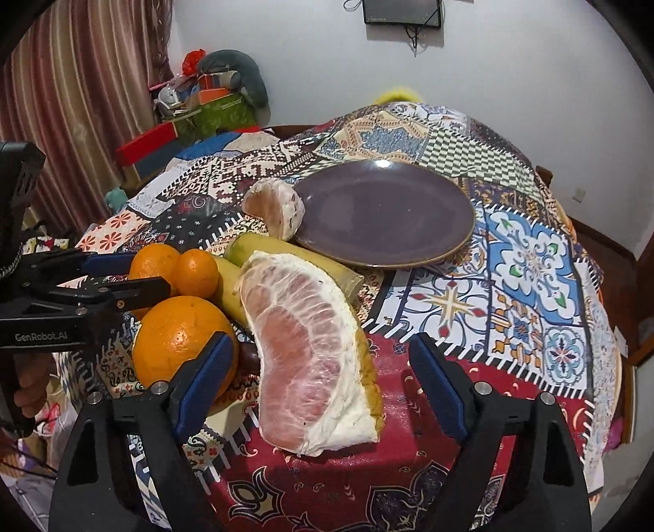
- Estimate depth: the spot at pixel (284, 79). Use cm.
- about 126.2 cm
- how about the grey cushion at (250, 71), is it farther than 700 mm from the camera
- yes
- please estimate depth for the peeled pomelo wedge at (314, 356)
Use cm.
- about 10.2 cm
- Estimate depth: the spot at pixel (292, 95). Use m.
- about 1.339 m
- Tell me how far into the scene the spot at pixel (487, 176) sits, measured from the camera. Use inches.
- about 13.1 in
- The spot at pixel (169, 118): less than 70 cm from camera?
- no
